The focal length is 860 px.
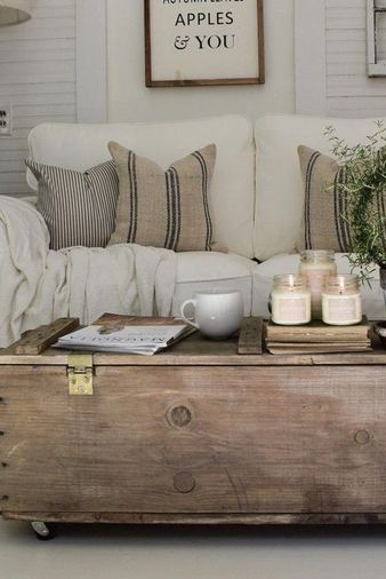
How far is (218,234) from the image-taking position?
10.7ft

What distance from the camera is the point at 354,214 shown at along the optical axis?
6.08 feet

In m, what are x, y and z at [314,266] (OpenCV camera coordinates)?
(0.28, -0.05, 1.97)

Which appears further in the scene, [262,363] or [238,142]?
[238,142]

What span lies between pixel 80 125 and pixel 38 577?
206 cm

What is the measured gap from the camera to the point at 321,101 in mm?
3730

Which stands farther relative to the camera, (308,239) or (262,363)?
(308,239)

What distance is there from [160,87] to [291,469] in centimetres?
237

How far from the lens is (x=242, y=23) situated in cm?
372

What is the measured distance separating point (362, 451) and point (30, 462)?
27.4 inches

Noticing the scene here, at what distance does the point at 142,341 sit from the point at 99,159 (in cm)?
161

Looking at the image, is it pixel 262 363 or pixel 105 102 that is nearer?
pixel 262 363

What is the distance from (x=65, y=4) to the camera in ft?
12.6

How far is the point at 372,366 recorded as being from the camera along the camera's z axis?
1.78 meters

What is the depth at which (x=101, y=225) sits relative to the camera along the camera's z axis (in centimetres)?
303

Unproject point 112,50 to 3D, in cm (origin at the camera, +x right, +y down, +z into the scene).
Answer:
(-36, -107, 383)

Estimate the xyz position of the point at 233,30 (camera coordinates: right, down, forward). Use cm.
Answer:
(18, -114, 372)

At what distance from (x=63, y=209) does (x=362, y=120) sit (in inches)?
46.6

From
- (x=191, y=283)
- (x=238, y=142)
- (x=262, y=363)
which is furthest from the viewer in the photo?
(x=238, y=142)

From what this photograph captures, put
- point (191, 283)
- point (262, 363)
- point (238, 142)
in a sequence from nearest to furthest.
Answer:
point (262, 363), point (191, 283), point (238, 142)

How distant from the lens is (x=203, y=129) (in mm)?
3334

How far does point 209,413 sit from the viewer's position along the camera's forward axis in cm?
182

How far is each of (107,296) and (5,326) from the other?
0.32 metres
